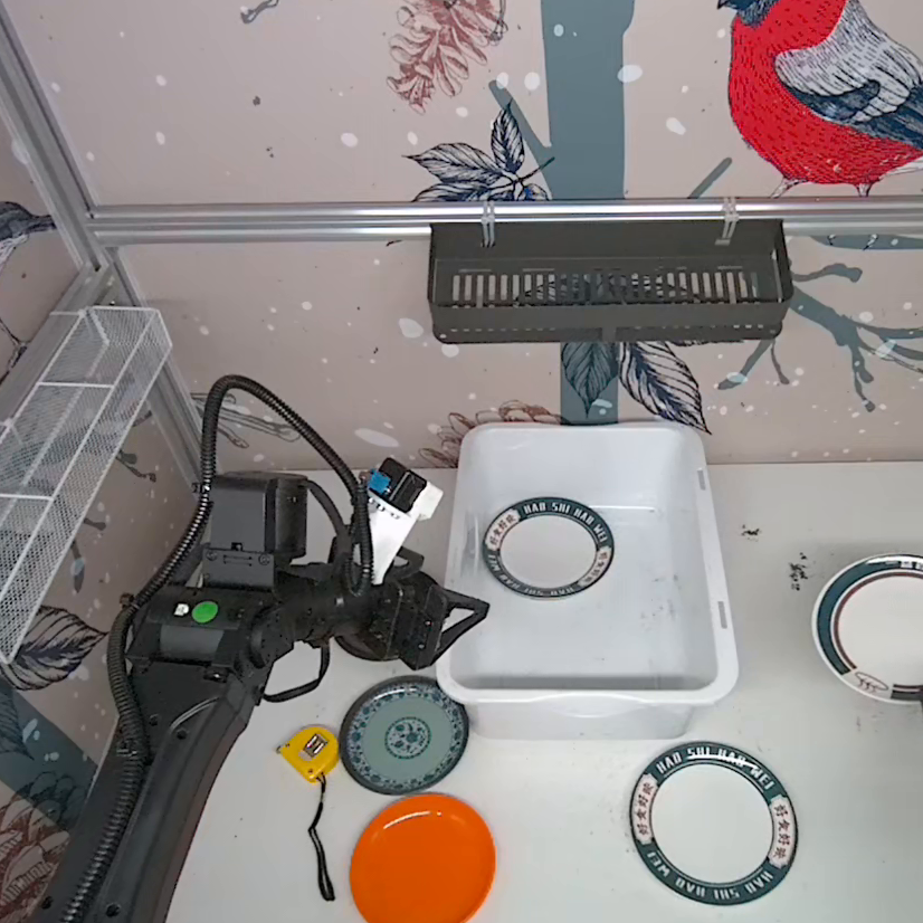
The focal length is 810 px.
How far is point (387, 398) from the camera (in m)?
1.178
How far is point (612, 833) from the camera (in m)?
0.889
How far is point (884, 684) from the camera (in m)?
0.835
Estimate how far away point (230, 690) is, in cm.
48.5
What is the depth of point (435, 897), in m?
0.828
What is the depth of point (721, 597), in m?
0.911
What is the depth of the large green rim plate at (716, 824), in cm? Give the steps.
Edge pixels: (716, 742), (716, 906)
Actual span ≈ 17.5 cm
Apparent span = 906 - 742 = 164 px
Depth = focal length · actual span / apparent span = 810 · 17.5 / 164 = 86.4 cm
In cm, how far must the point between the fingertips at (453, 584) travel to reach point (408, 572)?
5.0
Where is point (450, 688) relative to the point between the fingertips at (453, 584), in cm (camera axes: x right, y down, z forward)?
-1.7, 11.4, 11.3
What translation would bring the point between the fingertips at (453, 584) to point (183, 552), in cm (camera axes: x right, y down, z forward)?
-15.9, -3.1, -18.3
